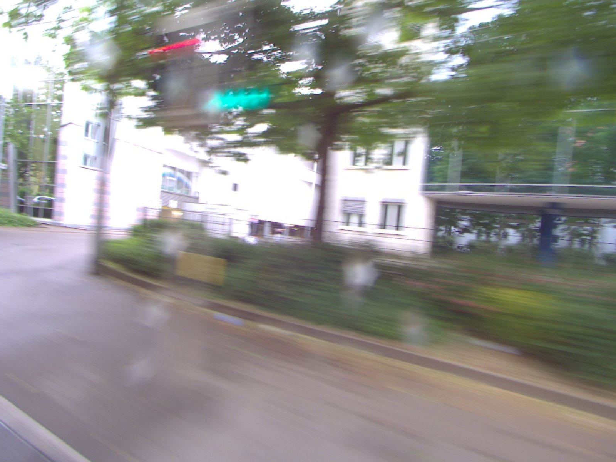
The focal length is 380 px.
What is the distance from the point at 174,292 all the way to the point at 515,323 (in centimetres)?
509

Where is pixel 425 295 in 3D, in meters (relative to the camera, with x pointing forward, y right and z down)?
(5.52, 1.68, 0.90)

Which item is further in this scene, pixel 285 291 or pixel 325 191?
pixel 325 191

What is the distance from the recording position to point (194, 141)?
290 cm

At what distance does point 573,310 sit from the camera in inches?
167

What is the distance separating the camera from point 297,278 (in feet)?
19.5

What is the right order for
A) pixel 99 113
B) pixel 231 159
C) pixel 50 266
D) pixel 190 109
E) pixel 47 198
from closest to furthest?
pixel 190 109
pixel 99 113
pixel 50 266
pixel 231 159
pixel 47 198

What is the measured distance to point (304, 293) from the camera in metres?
5.84

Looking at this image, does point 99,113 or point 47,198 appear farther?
point 47,198

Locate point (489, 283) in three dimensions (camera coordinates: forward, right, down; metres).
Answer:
(5.29, 2.46, 0.70)

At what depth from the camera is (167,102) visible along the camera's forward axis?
277cm

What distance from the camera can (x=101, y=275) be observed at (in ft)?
24.2

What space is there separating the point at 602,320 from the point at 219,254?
5.81m

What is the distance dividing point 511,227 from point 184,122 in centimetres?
1974

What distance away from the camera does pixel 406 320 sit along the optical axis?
4964 millimetres

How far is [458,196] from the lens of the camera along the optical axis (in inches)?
712

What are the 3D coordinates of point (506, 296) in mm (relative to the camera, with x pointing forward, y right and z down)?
(4667, 2368, 759)

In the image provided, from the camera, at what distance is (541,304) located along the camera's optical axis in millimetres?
4669

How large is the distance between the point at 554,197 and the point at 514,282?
40.6ft

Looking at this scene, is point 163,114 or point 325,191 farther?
point 325,191

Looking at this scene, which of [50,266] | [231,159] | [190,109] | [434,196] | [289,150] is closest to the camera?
[190,109]

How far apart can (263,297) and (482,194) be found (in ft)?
44.6

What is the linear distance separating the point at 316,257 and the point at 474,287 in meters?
2.34
